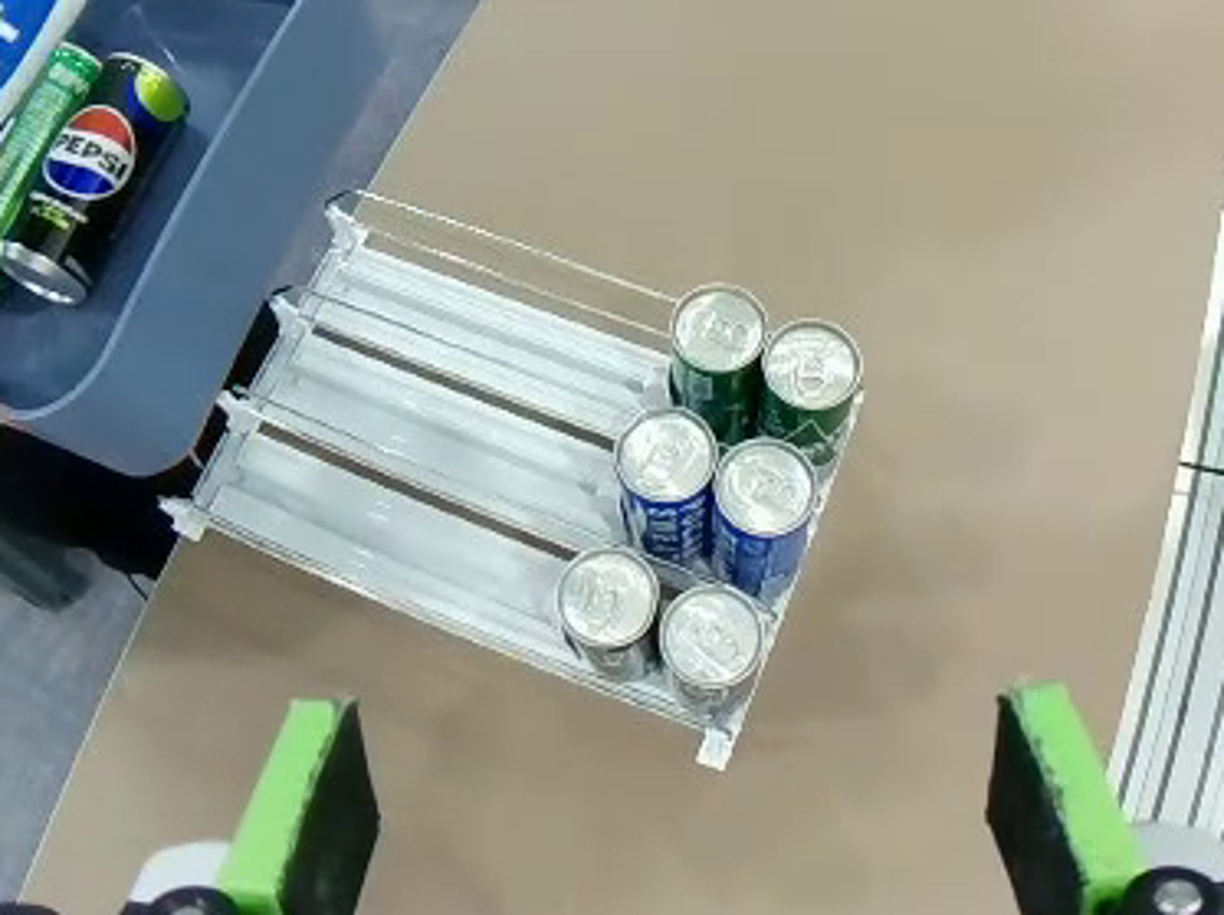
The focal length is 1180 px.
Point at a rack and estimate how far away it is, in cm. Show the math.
Pixel: (411, 454)
Edges: (447, 630), (605, 273)
Span in the image = sqrt((605 - 447)^2 + (630 - 273)^2) = 390 px
Real span: about 25.9 cm
Depth = focal length * real span / span in the image = 1180 * 25.9 / 390 = 78.4 cm
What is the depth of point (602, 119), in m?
0.850
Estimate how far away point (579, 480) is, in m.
0.727
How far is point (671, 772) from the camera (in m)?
0.658
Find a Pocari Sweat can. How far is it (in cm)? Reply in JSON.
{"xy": [11, 8], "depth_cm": 43.8}
